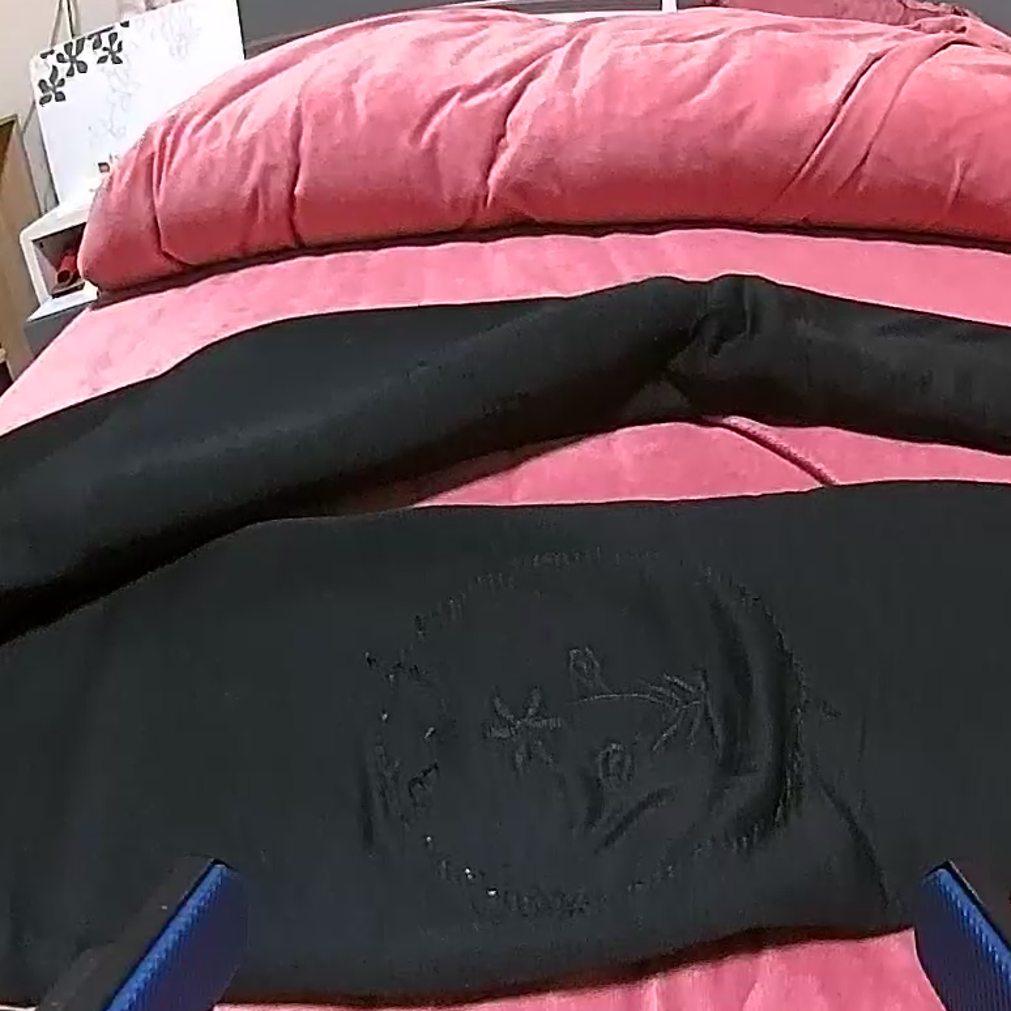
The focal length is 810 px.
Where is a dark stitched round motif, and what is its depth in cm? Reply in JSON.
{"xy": [587, 734], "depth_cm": 25.3}
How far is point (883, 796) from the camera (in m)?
0.23
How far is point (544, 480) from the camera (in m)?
0.36
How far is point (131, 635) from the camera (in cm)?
28.9
